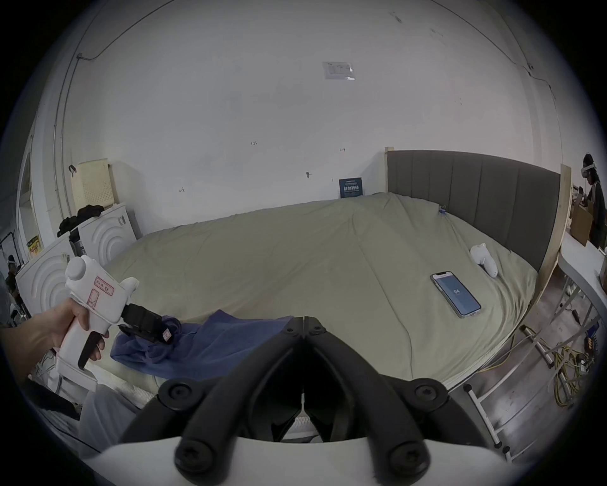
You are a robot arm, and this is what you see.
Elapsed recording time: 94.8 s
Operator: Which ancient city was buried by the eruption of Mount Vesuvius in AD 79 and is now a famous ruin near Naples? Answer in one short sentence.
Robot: The city was Pompeii.
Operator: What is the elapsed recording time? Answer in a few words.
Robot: 94.8 seconds
Operator: Can you measure the phone at (456, 294) to point (386, 247)? Report lengths in centimetres.
Robot: roughly 25.8 centimeters
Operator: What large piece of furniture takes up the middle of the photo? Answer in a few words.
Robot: A bed with a green sheet
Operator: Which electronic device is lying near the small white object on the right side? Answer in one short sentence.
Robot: A phone is lying next to the small white object.
Operator: Can you estimate how far point (168, 260) is from point (324, 157)? Report lengths in centimetres.
Robot: roughly 112.4 centimeters
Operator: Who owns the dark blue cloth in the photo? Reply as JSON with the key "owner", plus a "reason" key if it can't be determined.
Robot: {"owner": null, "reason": "The photo can't show who owns the cloth."}
